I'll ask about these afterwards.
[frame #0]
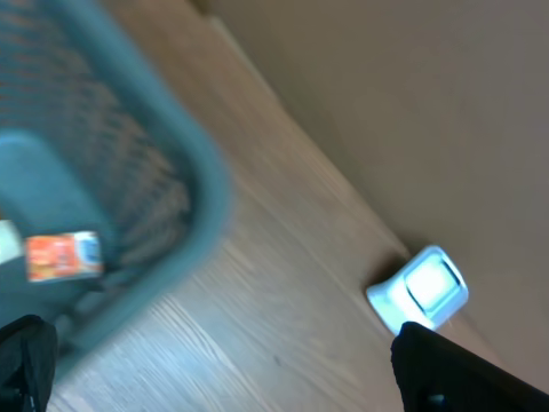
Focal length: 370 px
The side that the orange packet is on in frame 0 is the left.
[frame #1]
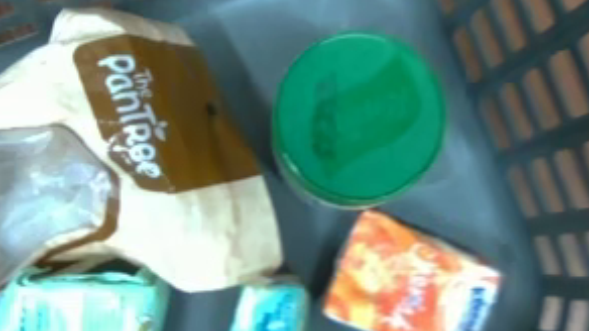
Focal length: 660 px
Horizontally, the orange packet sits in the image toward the right.
